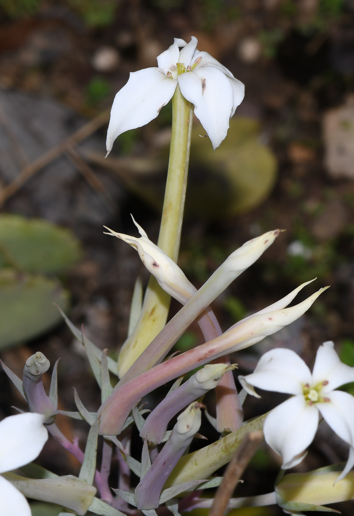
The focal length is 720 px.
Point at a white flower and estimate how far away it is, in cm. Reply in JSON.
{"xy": [192, 87], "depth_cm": 19.4}
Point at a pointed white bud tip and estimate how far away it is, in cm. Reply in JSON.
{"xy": [160, 265], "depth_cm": 19.0}
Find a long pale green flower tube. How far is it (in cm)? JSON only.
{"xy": [167, 234], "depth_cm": 20.8}
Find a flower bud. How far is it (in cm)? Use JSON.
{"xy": [168, 457], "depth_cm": 18.1}
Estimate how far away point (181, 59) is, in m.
0.207
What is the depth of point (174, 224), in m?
0.208
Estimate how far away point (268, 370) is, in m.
0.174
